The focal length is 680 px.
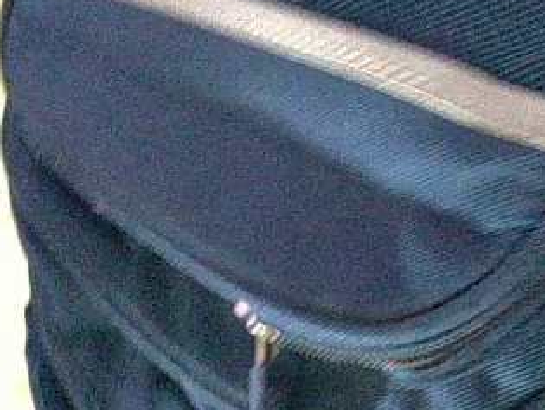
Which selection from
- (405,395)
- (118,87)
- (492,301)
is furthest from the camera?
(118,87)

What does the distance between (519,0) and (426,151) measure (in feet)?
0.112

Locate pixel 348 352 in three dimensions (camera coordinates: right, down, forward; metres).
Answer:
(0.015, 0.029, 0.132)

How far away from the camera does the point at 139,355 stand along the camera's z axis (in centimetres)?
20.5

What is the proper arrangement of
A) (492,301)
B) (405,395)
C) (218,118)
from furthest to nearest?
(218,118), (405,395), (492,301)

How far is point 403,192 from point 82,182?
0.105 m

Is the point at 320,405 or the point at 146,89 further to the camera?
the point at 146,89

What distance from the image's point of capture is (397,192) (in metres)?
0.133

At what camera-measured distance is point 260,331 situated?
14.9cm

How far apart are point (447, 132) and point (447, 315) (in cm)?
3.4

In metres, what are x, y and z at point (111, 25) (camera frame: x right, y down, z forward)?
(-0.049, -0.055, 0.212)

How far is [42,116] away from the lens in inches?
8.75

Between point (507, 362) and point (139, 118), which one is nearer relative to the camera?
point (507, 362)

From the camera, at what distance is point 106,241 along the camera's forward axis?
207 mm

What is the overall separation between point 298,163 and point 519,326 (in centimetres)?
5.9

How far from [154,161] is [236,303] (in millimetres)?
51

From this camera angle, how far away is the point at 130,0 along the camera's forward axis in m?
0.208

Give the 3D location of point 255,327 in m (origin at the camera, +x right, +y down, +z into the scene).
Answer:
(-0.004, 0.027, 0.150)

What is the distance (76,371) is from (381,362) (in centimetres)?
12.9

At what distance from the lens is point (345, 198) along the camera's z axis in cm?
14.1

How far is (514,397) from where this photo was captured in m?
0.132

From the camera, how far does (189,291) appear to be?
0.184 metres

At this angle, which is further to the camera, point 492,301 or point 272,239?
point 272,239
